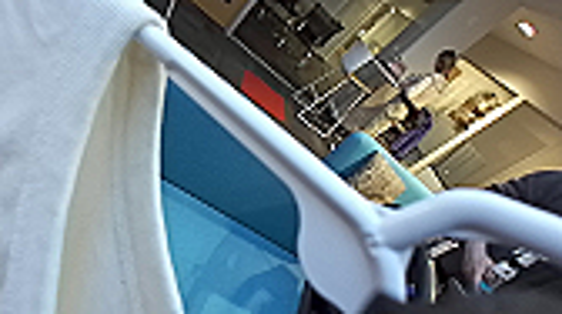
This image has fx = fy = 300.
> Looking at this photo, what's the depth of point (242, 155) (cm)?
89.2
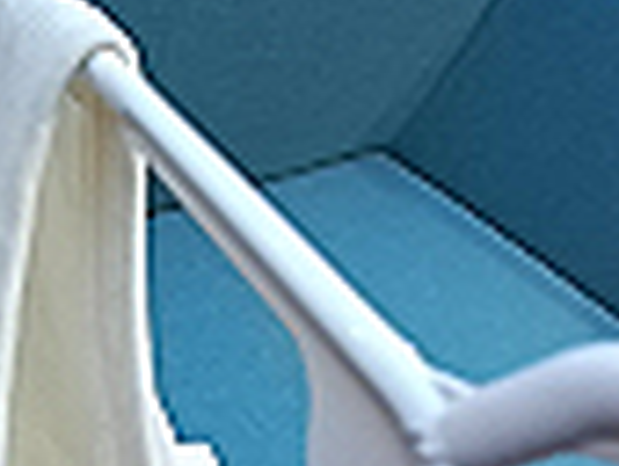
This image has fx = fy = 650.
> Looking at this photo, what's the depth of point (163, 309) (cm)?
50.6
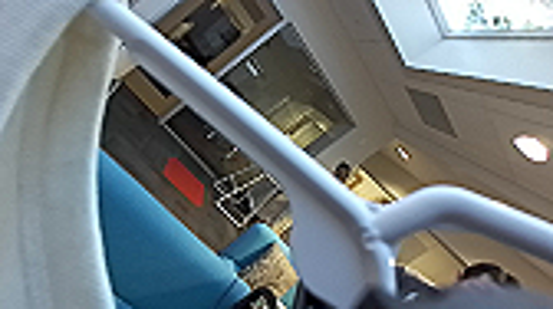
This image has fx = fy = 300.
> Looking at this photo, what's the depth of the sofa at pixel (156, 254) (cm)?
108.9
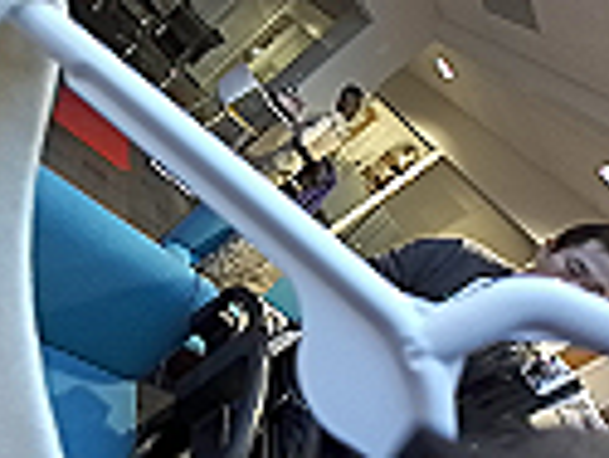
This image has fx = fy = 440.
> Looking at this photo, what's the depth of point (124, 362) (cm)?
104.4
